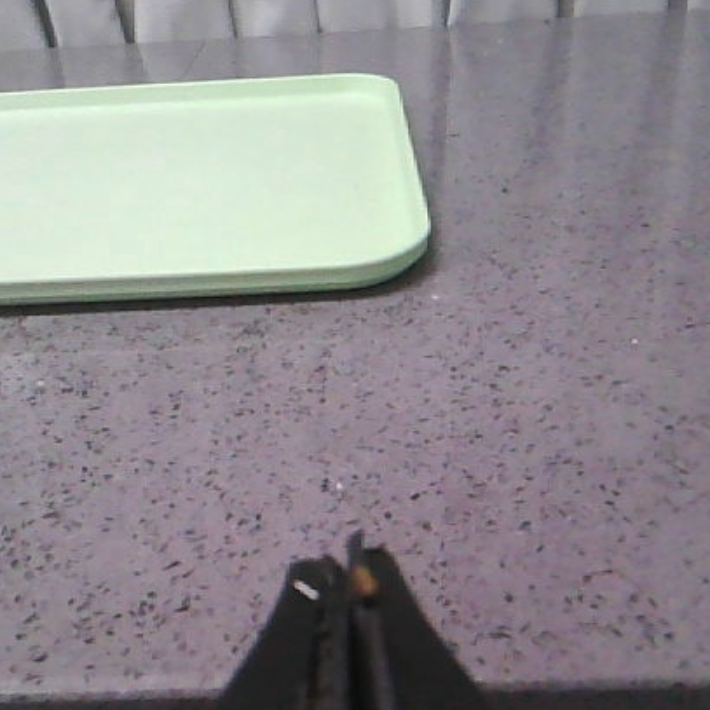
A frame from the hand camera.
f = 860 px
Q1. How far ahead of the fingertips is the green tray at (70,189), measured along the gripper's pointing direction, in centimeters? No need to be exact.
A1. 32

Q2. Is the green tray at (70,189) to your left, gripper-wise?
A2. Yes.

